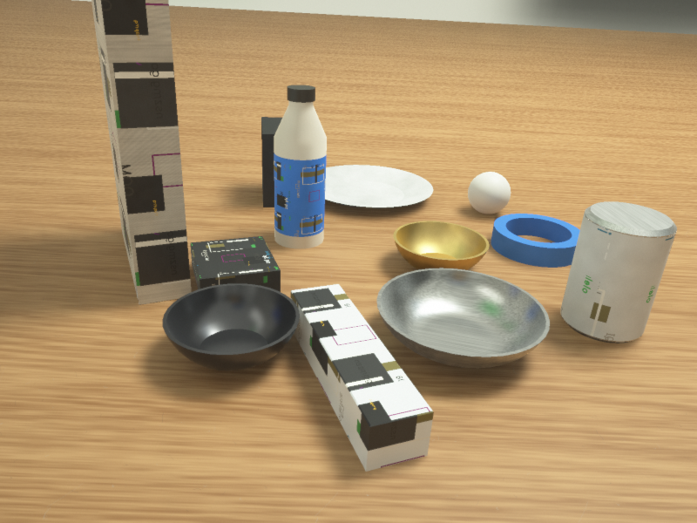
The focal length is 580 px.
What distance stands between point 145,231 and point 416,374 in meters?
0.263

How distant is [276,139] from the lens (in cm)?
62.3

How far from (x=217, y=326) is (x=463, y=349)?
0.691 ft

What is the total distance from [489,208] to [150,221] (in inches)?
17.63

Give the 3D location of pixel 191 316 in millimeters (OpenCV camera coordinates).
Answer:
(-132, 47, 488)

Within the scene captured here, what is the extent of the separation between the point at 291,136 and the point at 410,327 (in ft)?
0.793

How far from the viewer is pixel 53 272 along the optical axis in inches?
23.04

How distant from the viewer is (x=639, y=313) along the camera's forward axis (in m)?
0.504

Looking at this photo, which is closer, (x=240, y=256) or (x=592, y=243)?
(x=592, y=243)

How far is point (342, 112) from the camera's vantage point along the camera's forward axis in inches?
52.94

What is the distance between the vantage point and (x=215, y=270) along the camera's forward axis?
1.803ft

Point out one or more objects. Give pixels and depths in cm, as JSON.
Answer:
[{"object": "box", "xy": [234, 262], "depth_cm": 56.6}, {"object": "plate", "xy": [375, 186], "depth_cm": 86.2}, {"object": "bowl", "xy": [462, 316], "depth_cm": 54.0}]

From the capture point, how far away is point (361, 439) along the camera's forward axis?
371 millimetres

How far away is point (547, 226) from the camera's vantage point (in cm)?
72.1

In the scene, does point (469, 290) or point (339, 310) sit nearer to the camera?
point (339, 310)

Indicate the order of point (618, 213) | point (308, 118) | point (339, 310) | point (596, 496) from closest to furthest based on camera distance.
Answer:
1. point (596, 496)
2. point (339, 310)
3. point (618, 213)
4. point (308, 118)

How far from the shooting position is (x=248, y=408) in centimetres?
41.8

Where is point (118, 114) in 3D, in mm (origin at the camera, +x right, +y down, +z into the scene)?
(-182, -116, 460)
